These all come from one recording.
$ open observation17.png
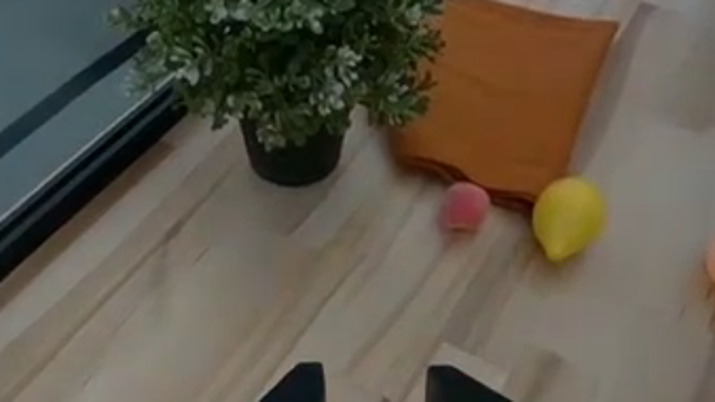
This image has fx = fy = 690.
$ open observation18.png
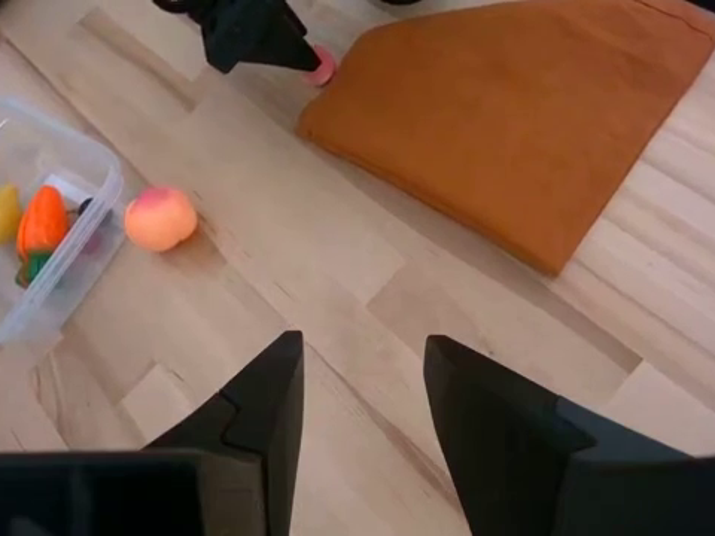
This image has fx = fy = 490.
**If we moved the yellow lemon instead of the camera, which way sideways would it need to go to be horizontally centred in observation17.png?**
left

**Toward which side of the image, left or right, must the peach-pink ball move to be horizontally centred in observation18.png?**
right

